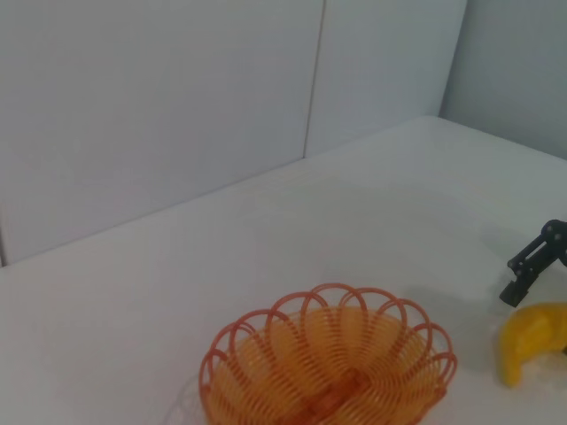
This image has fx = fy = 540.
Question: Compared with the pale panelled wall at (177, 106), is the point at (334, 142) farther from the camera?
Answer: yes

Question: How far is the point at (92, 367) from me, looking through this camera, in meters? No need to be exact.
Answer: The camera is 0.38 m from the point at (92, 367).

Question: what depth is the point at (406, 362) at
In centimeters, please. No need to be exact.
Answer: Around 37 cm.

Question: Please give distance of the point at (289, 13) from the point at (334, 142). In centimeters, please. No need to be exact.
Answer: 22 cm

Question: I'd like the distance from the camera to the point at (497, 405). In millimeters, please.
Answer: The depth is 382 mm.

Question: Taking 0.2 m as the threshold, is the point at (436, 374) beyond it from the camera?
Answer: yes

